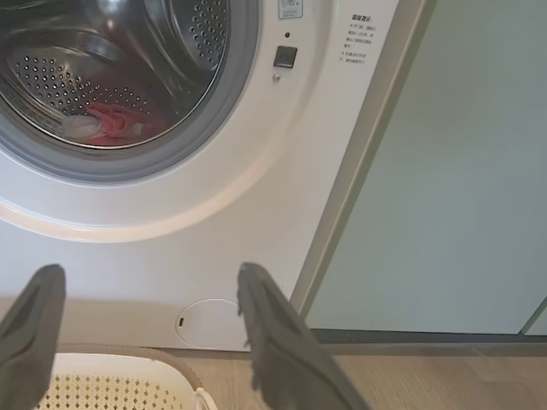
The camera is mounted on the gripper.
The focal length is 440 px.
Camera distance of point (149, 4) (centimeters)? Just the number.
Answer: 44.2
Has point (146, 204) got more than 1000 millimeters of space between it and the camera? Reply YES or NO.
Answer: NO
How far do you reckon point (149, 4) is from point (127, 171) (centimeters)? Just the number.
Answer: 19.2
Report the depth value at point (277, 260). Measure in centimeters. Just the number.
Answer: 64.0
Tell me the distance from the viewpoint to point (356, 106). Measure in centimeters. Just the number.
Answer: 54.1
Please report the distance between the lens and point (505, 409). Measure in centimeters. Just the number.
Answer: 83.5
